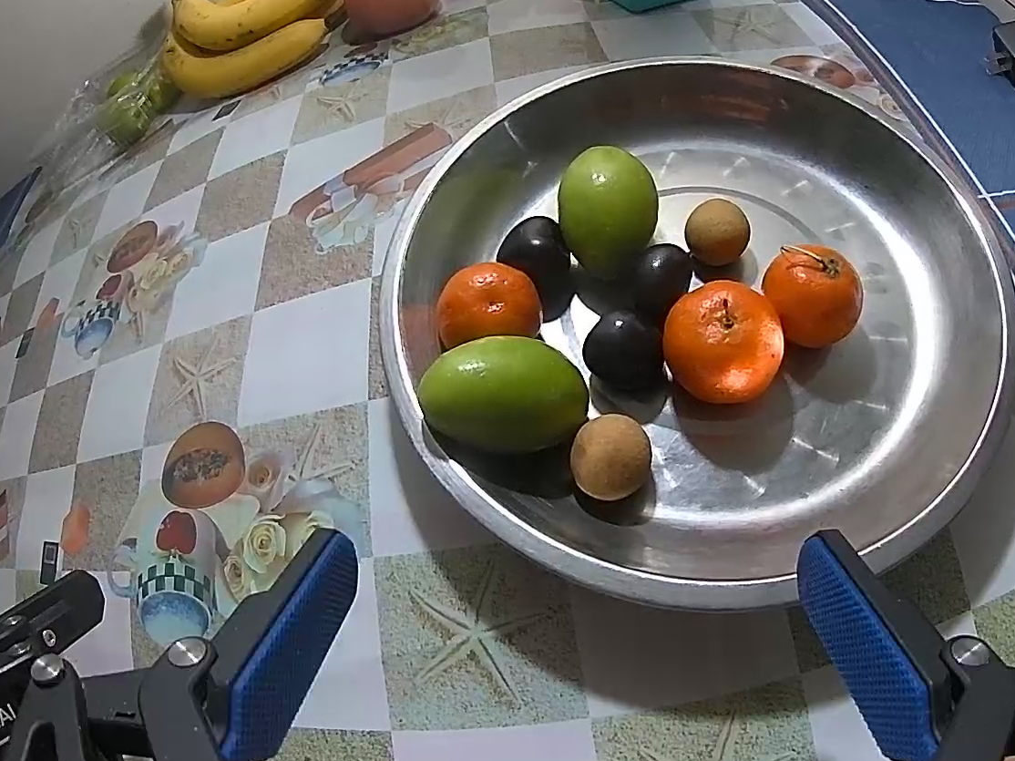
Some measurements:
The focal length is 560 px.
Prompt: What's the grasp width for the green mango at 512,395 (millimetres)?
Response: 35 millimetres

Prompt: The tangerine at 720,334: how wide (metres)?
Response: 0.038 metres

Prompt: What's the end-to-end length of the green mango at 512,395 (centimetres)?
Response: 5.2 centimetres

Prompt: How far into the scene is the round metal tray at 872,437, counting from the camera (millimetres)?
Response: 177 millimetres

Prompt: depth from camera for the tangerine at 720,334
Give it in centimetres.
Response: 16.6 centimetres

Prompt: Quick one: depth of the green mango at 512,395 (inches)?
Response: 6.3 inches

